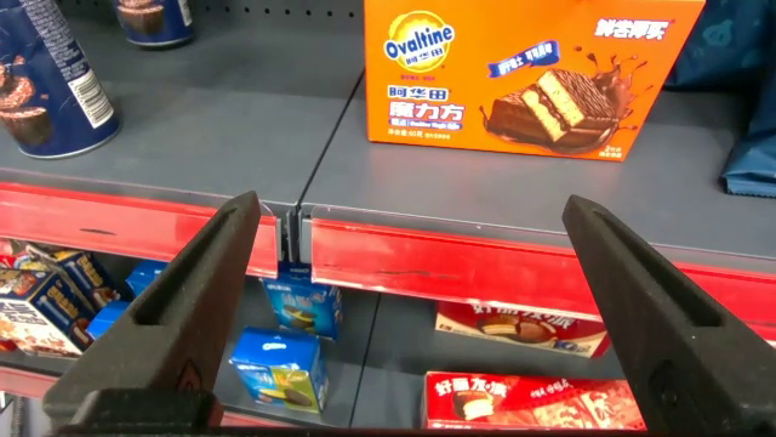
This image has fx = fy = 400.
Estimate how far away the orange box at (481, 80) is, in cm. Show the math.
Physical size ≈ 18.6 cm
Edges: (366, 80), (663, 80)
Apparent size = 663 - 366 = 297 px
Depth = focal length * physical size / apparent size = 400 * 18.6 / 297 = 25.1 cm
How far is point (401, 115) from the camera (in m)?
0.274
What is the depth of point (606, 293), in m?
0.100
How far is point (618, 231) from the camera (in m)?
0.103
